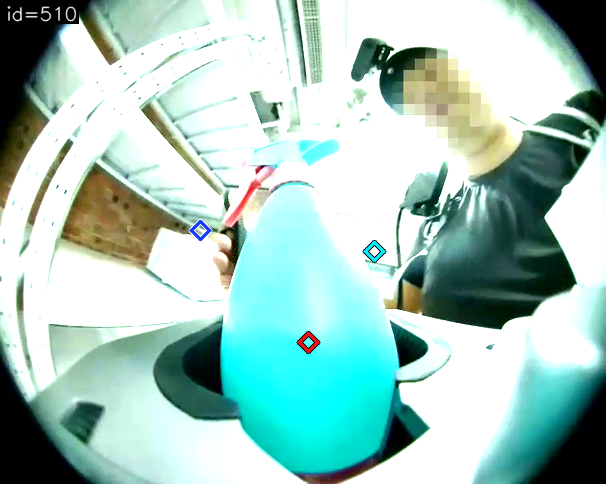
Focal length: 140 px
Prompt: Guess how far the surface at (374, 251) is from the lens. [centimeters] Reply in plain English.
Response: The surface at (374, 251) has a depth from the camera of 391.9 centimetres.

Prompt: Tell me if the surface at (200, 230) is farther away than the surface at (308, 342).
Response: yes

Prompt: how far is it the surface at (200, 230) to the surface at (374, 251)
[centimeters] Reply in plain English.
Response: The surface at (200, 230) and the surface at (374, 251) are 404.7 centimetres apart.

